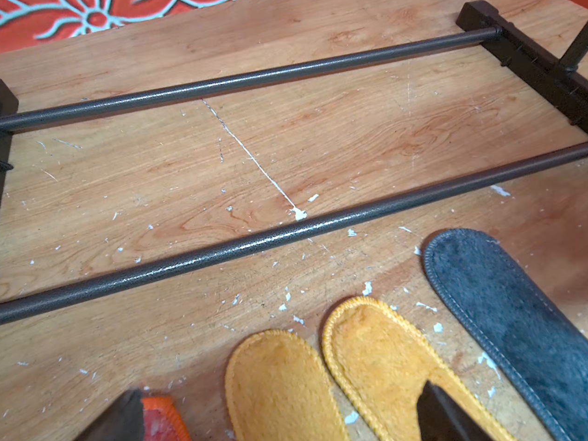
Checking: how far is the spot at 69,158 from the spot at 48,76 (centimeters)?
Best guess: 14 cm.
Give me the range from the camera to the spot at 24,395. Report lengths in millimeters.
The camera is 170 mm from the spot at 24,395.
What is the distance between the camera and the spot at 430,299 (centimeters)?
That's 23 cm.
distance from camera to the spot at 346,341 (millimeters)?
It's about 199 mm away.
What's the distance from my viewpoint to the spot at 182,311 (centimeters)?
Roughly 21 cm.
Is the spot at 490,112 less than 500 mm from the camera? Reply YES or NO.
YES
